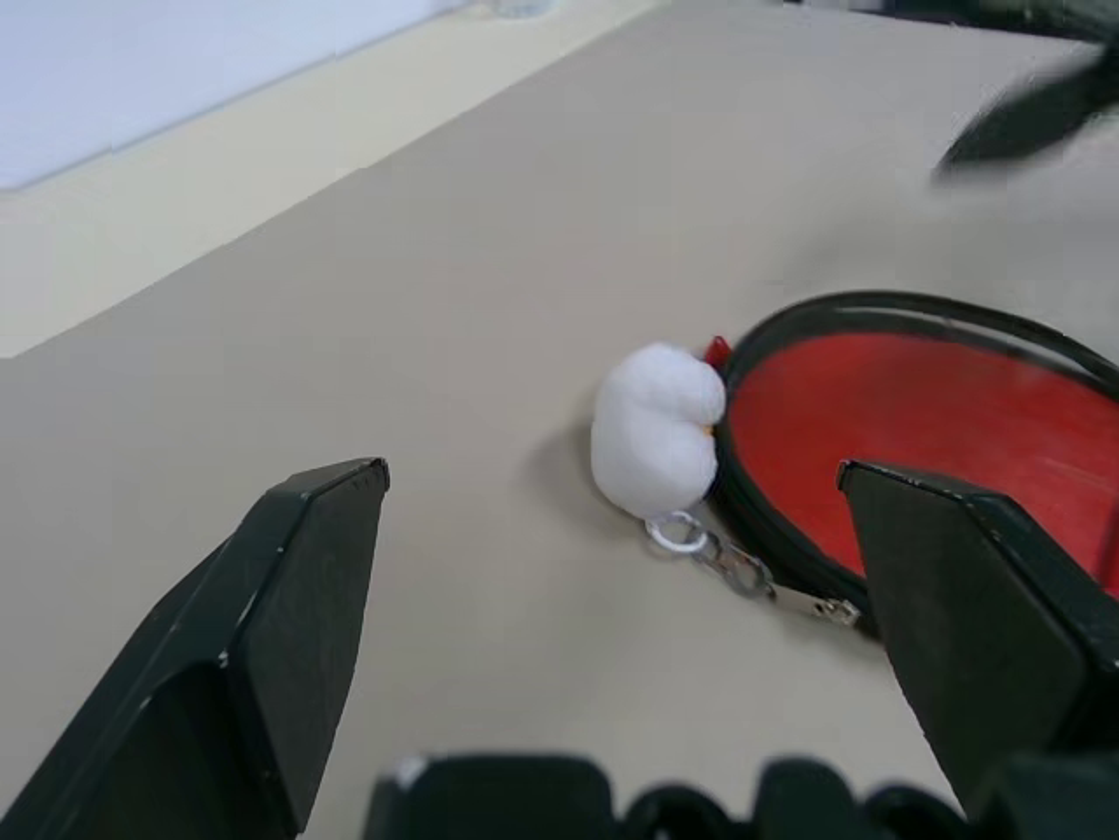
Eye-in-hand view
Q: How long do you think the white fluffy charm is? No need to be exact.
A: It comes to about 62 mm.
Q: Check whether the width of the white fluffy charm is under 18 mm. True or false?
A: False.
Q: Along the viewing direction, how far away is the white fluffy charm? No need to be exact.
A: It's about 239 mm away.
